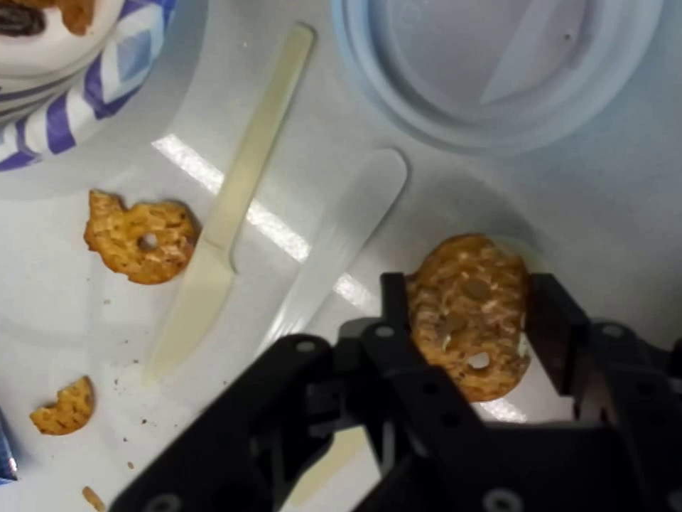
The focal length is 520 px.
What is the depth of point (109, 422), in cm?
21.8
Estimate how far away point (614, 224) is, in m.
0.18
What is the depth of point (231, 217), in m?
0.19
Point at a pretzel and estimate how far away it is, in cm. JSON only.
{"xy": [466, 313], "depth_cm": 16.2}
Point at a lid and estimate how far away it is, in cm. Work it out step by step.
Location: (501, 135)
Opposite edges: (358, 77), (629, 77)
Size in the image = 629 − 358 = 271 px
Physical size ≈ 8.2 cm
Depth = focal length × physical size ÷ size in the image = 520 × 8.2 ÷ 271 = 15.7 cm
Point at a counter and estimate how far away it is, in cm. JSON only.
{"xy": [623, 206], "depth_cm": 17.9}
